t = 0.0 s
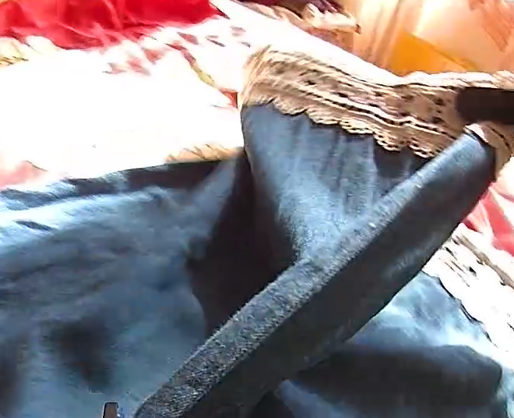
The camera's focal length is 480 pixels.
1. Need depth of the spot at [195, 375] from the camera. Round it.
4 in
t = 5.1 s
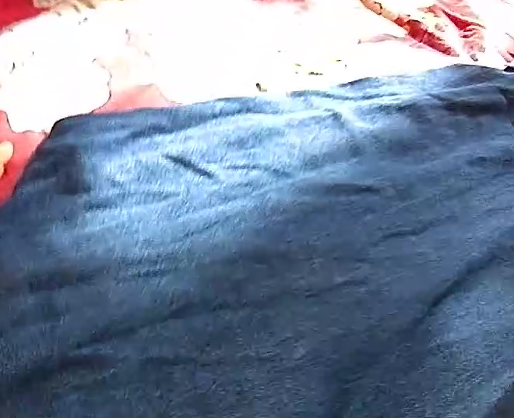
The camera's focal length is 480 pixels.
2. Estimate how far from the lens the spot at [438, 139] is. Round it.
7 in
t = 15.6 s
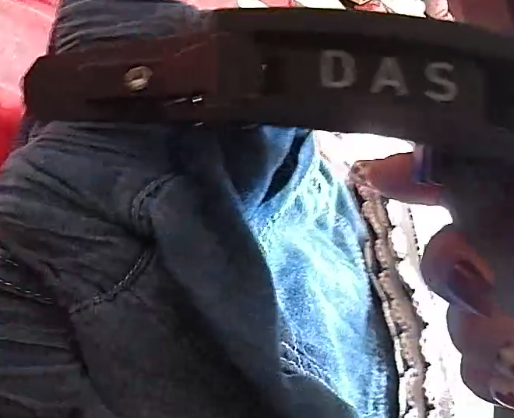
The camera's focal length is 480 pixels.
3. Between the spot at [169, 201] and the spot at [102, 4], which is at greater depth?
the spot at [102, 4]
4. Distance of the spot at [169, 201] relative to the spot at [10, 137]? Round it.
3 in
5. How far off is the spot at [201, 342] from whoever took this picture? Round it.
4 in
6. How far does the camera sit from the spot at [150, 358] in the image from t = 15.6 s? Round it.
4 in
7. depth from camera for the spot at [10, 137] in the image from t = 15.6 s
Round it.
6 in
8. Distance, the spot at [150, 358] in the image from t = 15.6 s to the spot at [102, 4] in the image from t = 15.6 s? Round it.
4 in
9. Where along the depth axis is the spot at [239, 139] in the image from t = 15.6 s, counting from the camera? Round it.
4 in
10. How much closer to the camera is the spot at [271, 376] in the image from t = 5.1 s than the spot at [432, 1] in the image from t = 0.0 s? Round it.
59 in
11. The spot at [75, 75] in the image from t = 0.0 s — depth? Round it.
15 in
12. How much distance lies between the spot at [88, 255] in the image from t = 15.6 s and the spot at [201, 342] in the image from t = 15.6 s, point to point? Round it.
1 in
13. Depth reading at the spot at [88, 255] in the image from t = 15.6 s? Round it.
4 in
